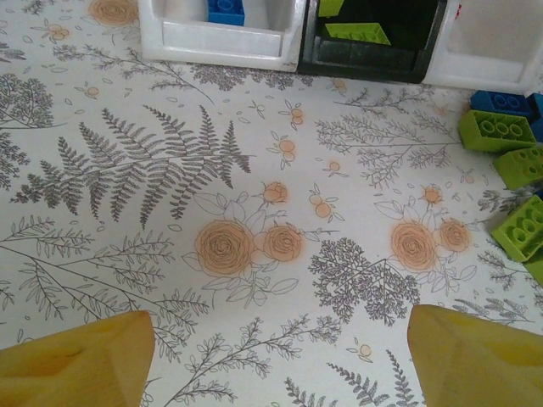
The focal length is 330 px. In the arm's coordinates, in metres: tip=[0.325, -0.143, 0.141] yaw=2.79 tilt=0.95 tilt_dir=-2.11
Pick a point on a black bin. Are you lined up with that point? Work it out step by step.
Black bin: pixel (365, 64)
Where the gripper would land, going straight down: (232, 350)
Offset right in the picture ≈ 0.100 m
Offset up in the picture ≈ 0.224 m
Picture right, in the arm's axes = (cos(yaw), sin(yaw)) = (cos(2.79), sin(2.79)) = (-0.939, 0.344)
Picture up, in the arm's axes = (-sin(yaw), cos(yaw)) = (-0.344, -0.939)
Move = offset right × picture right + offset up × picture up = 0.100 × (-0.939, 0.344) + 0.224 × (-0.344, -0.939) = (-0.171, -0.176) m
Goal = tip + move = (0.325, -0.143) + (-0.171, -0.176) = (0.154, -0.319) m
Length of the move = √((-0.171)² + (-0.176)²) = 0.245 m
Lined up (within 0.02 m)? 0.245 ≥ 0.02, so no
